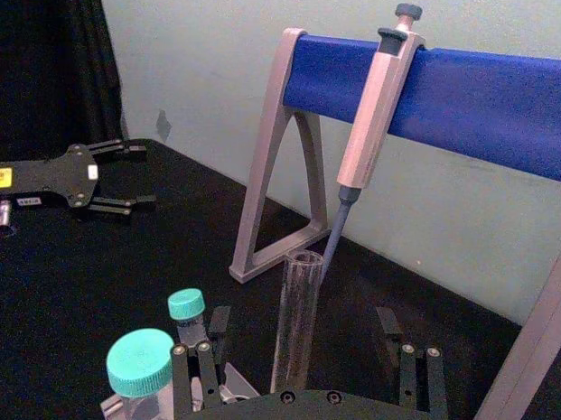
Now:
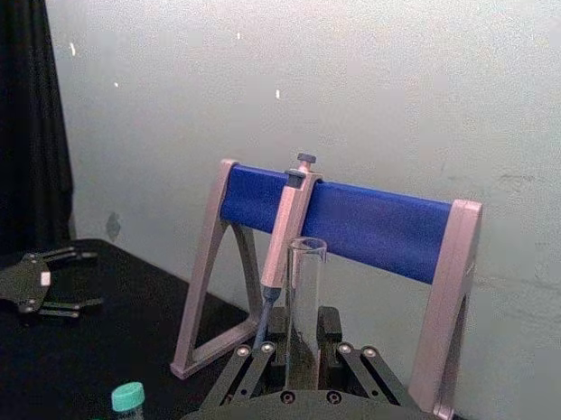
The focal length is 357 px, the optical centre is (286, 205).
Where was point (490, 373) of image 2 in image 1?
out of view
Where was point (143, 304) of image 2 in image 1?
[198, 205]
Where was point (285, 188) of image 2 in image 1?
[377, 55]
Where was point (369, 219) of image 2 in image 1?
[496, 97]
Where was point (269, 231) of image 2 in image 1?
[347, 119]
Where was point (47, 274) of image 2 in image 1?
[94, 167]
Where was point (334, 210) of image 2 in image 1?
[442, 88]
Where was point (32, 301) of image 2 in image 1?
[80, 195]
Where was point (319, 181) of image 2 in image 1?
[421, 47]
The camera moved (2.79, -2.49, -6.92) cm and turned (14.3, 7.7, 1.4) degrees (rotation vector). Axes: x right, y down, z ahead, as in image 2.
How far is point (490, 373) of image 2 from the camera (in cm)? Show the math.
Match in image 1: out of view, so can't triangulate
Depth ≈ 39.3 cm
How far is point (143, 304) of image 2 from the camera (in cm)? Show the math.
Match in image 1: (198, 205)
Lens distortion: small
With the camera's turn undone = (198, 205) rotated by (-14.3, -7.7, -1.4) degrees = (142, 301)
Disparity in y = 301 - 304 = -3 px, too small to triangulate
Depth ≈ 61.0 cm
